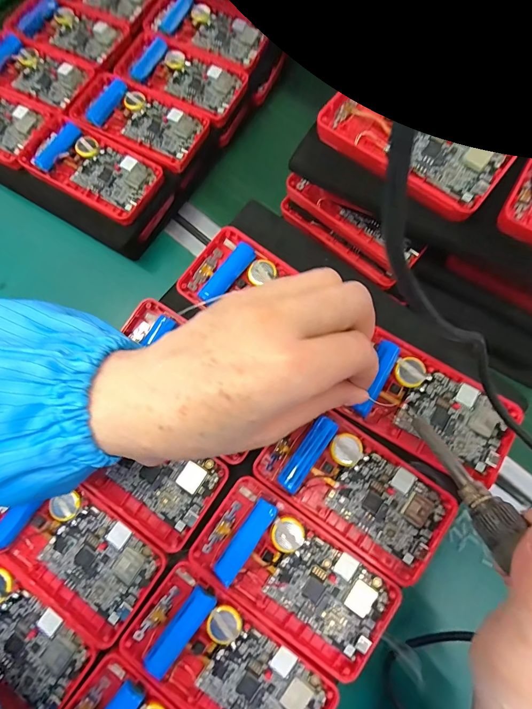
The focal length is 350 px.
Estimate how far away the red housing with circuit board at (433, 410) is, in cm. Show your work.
Opposite edges: (376, 327), (490, 488)
Actual size: about 12.8 cm
Size in the image = sqrt((490 - 376)^2 + (488 - 327)^2) = 197 px
Depth = focal length * actual size / size in the image = 350 * 12.8 / 197 = 22.7 cm
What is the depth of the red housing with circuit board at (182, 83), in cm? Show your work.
Opposite edges: (131, 45), (239, 104)
Actual size: about 12.0 cm
Size in the image = sqrt((239 - 131)^2 + (104 - 45)^2) = 123 px
Depth = focal length * actual size / size in the image = 350 * 12.0 / 123 = 34.1 cm
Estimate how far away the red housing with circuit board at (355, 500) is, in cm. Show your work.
Opposite edges: (262, 450), (424, 571)
Actual size: about 12.7 cm
Size in the image = sqrt((424 - 262)^2 + (571 - 450)^2) = 202 px
Depth = focal length * actual size / size in the image = 350 * 12.7 / 202 = 22.0 cm
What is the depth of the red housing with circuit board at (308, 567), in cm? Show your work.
Opposite edges: (215, 511), (378, 643)
Actual size: about 12.7 cm
Size in the image = sqrt((378 - 215)^2 + (643 - 511)^2) = 210 px
Depth = focal length * actual size / size in the image = 350 * 12.7 / 210 = 21.2 cm
